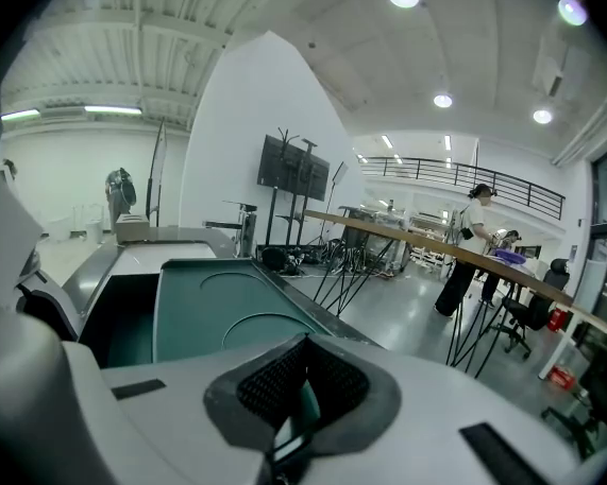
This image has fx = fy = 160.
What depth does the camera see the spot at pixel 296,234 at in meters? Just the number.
2.63
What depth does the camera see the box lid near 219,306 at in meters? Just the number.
0.15
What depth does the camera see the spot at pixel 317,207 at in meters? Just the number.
2.83
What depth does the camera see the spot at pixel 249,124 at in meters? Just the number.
1.75
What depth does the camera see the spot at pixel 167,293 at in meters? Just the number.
0.15
